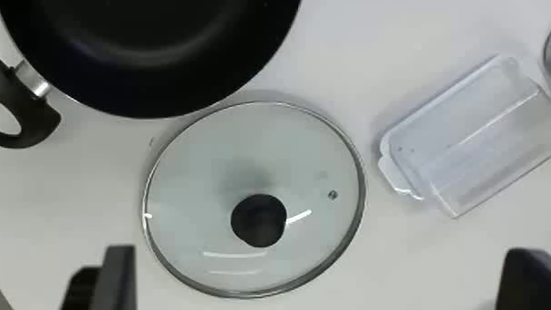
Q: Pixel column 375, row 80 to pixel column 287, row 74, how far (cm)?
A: 9.2 cm
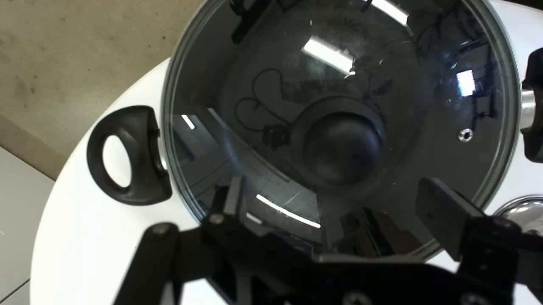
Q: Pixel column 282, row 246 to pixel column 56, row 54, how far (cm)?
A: 128.8 cm
